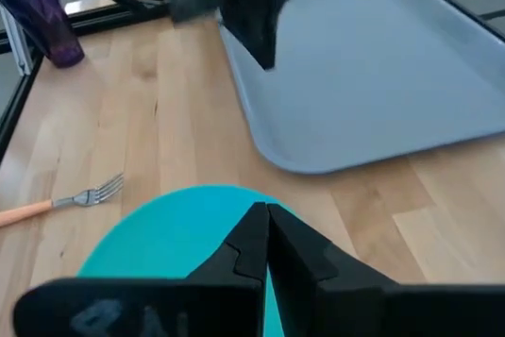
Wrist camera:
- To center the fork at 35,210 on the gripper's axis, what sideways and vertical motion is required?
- Left: 250 mm; down: 118 mm.
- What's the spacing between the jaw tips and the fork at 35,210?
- Around 357 mm.
